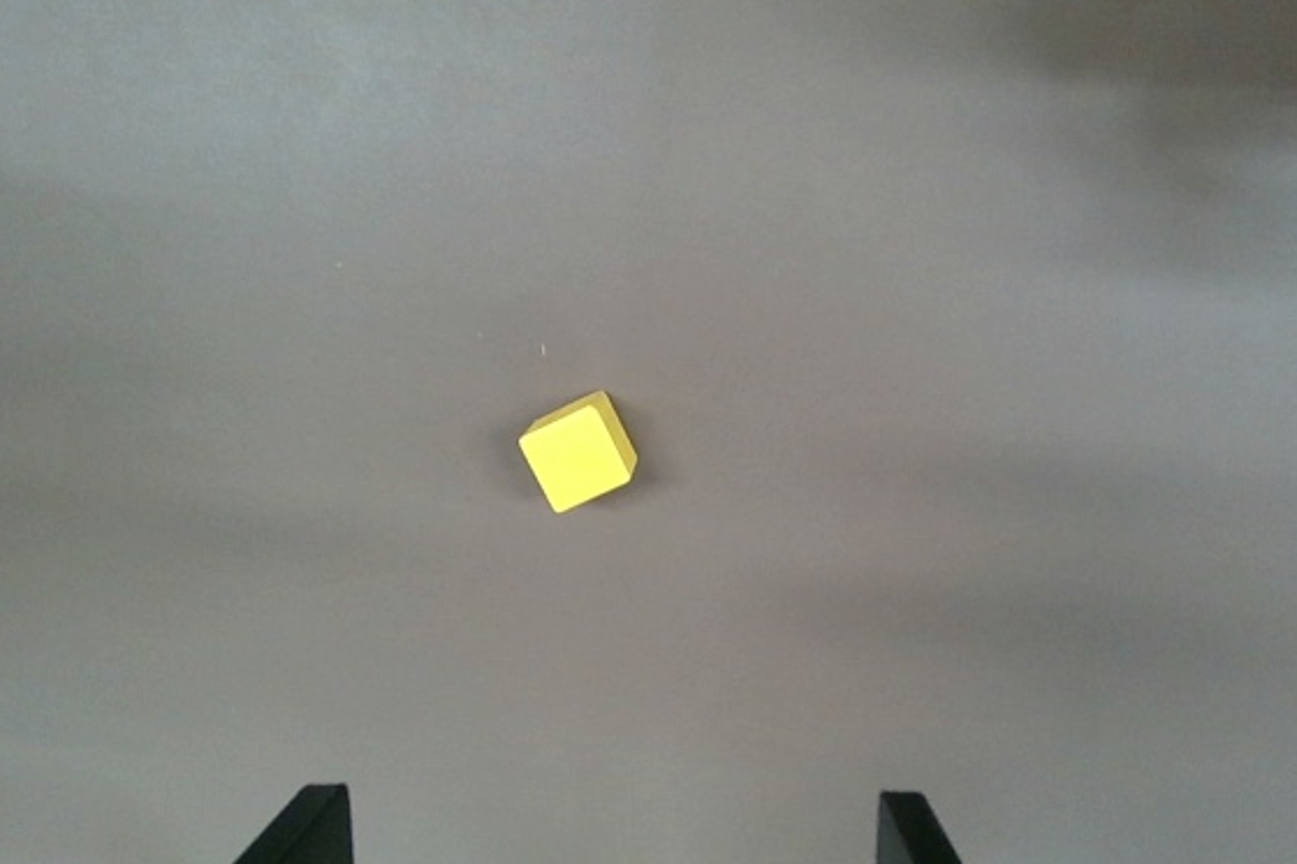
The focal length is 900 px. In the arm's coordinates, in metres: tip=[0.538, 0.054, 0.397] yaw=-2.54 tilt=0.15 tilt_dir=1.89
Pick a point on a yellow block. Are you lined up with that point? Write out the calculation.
Yellow block: at (575, 448)
Going straight down, the gripper lands at: (685, 416)
Offset right in the picture ≈ -0.061 m
Offset up in the picture ≈ -0.008 m
Picture right, in the arm's axes = (cos(yaw), sin(yaw)) = (cos(-2.54), sin(-2.54)) = (-0.824, -0.566)
Picture up, in the arm's axes = (-sin(yaw), cos(yaw)) = (0.566, -0.824)
Move = offset right × picture right + offset up × picture up = -0.061 × (-0.824, -0.566) + (-0.008) × (0.566, -0.824) = (0.046, 0.041) m
Target = tip + move = (0.538, 0.054) + (0.046, 0.041) = (0.584, 0.095) m
Length of the move = √(0.046² + 0.041²) = 0.062 m
Lined up (within 0.02 m)? 0.062 ≥ 0.02, so no
